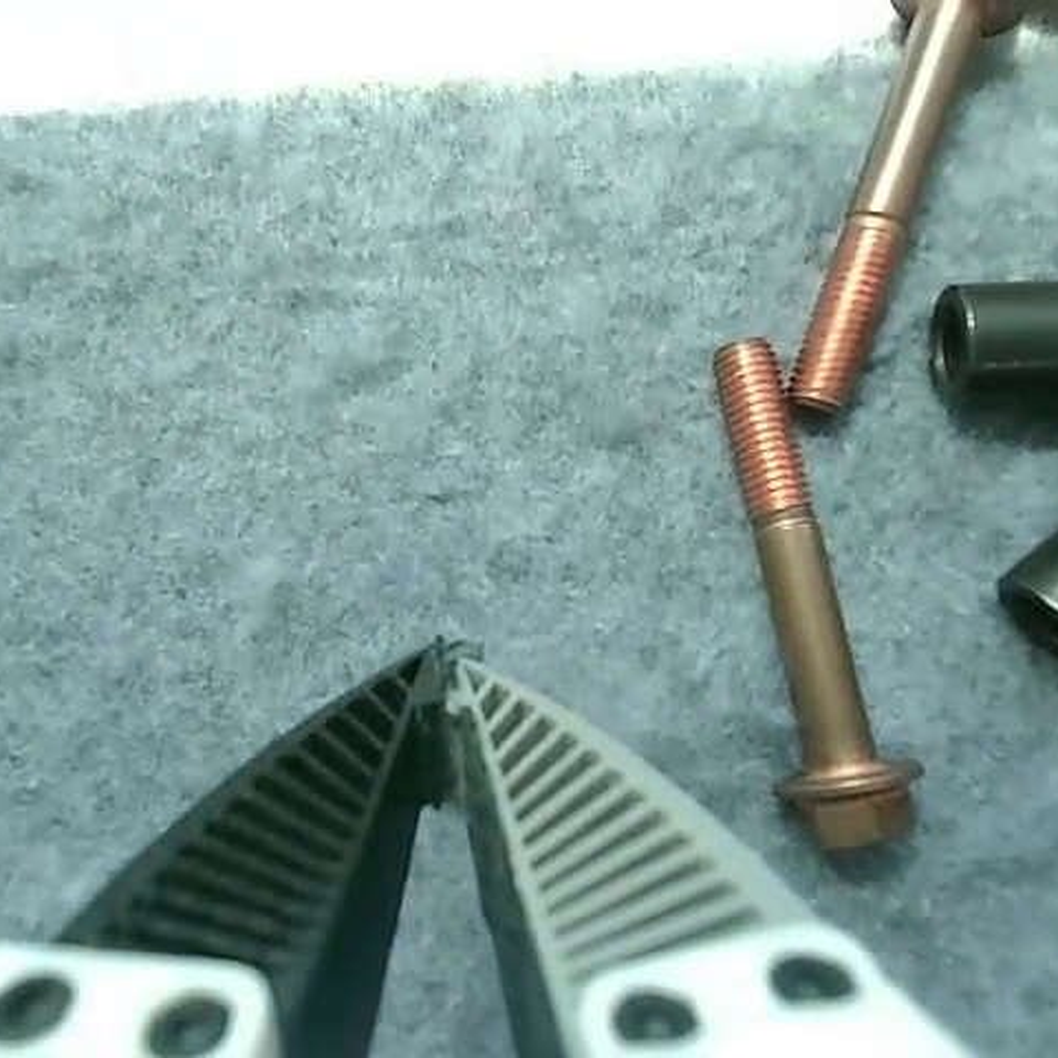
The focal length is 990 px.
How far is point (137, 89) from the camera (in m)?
0.174
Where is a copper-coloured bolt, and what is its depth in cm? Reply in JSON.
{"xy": [849, 320], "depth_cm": 14.9}
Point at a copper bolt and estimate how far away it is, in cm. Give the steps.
Pixel: (849, 792)
Endpoints: (730, 443), (870, 842)
Apparent span = √((870 − 730)² + (842 − 443)²) = 423 px
True span ≈ 6.0 cm
Depth = focal length × true span ÷ apparent span = 990 × 6.0 ÷ 423 = 14.0 cm
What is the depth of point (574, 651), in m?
0.155
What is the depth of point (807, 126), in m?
0.161
